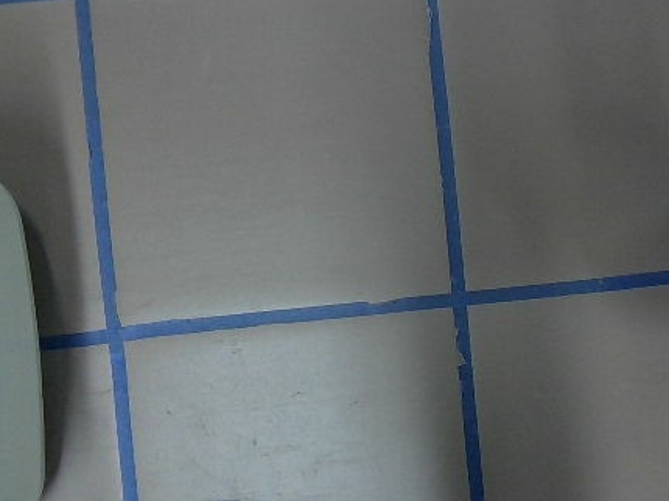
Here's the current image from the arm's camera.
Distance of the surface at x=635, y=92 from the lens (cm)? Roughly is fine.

49 centimeters

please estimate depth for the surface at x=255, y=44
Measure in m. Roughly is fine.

0.51 meters

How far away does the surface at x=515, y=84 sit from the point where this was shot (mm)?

498 millimeters

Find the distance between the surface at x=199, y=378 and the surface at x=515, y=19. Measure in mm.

334 millimeters

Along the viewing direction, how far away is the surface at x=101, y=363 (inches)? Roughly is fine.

20 inches

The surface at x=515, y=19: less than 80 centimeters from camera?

Yes

